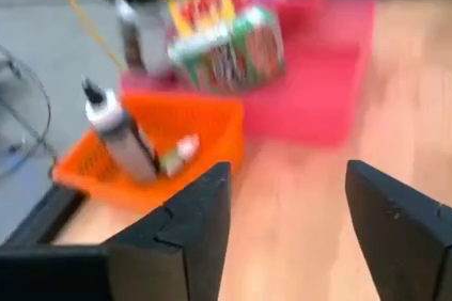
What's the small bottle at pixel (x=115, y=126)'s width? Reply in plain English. Approximately 31 mm.
